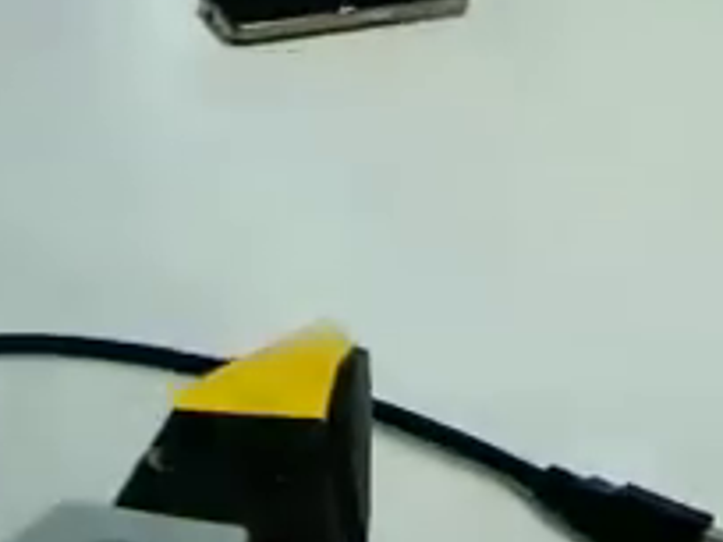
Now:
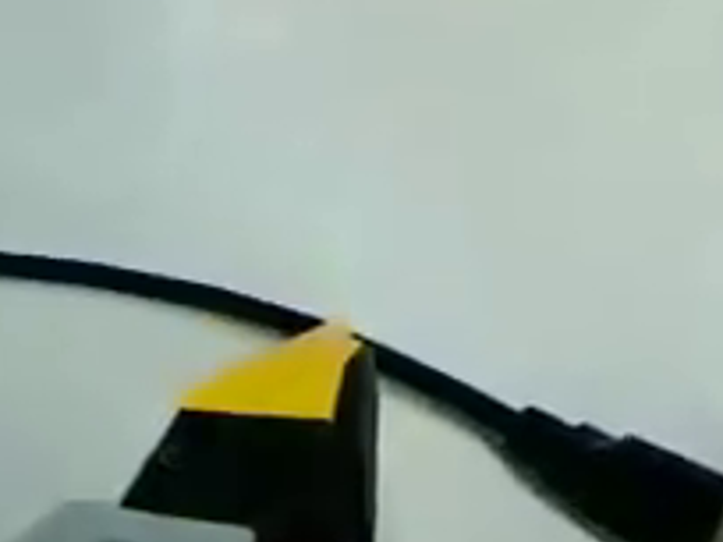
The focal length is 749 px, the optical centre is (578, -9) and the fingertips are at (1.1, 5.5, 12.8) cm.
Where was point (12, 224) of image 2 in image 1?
[40, 304]
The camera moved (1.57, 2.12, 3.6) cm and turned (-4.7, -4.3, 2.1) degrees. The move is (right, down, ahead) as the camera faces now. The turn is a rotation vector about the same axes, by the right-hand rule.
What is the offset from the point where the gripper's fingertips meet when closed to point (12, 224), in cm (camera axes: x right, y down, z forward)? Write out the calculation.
Same point in image 1: (40, 304)
Lens distortion: too large to triangulate
Depth ~ 15.2 cm
Right of the camera ~ -15.3 cm
Down from the camera ~ 6.3 cm
Offset = (right, down, depth) - fingertips = (-15.3, 6.3, 15.2) - (1.1, 5.5, 12.8) = (-16.4, 0.8, 2.4) cm
Would the fingertips close on that exact spot? no
